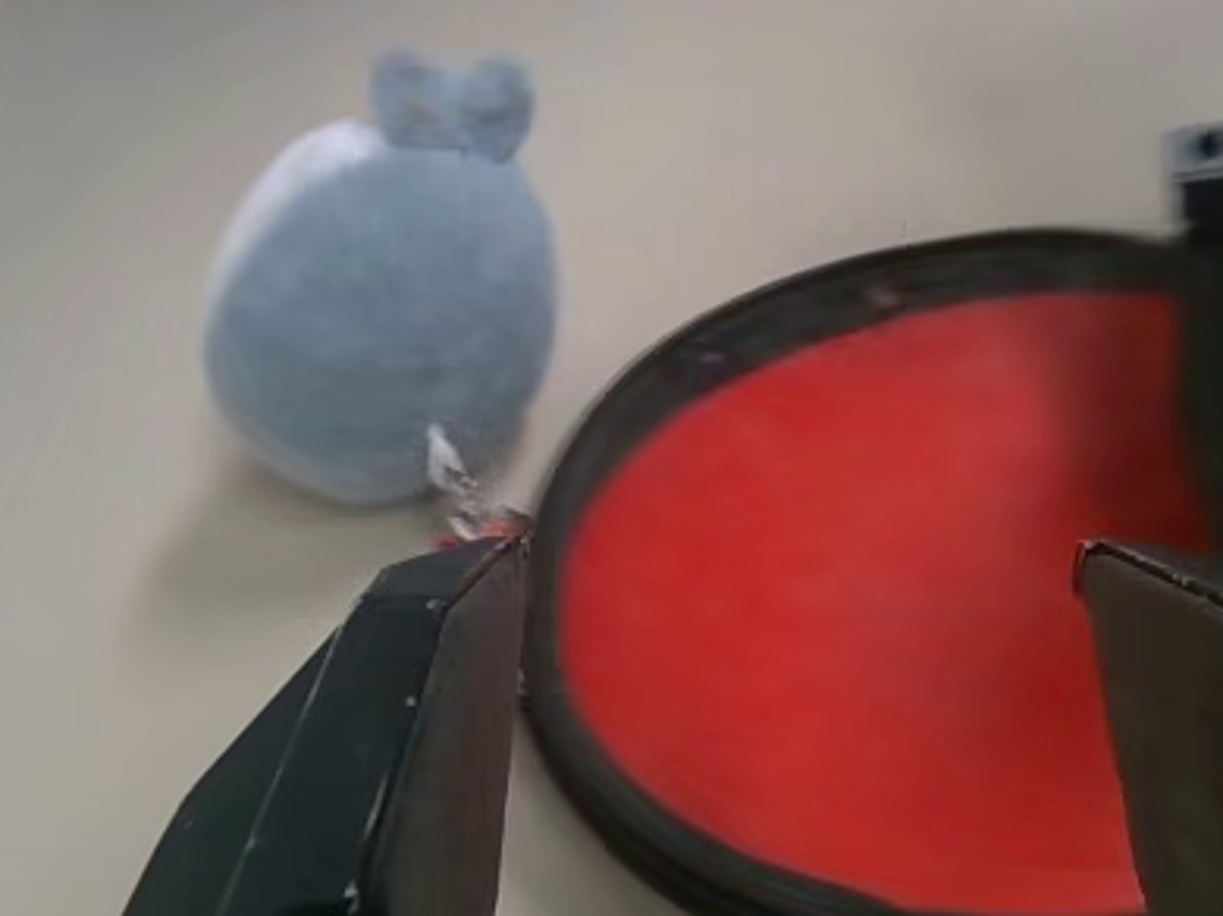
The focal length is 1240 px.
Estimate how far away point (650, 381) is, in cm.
29.3
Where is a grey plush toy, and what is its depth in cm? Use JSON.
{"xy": [381, 287], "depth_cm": 26.9}
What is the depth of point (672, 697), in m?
0.237
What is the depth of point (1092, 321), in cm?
27.5
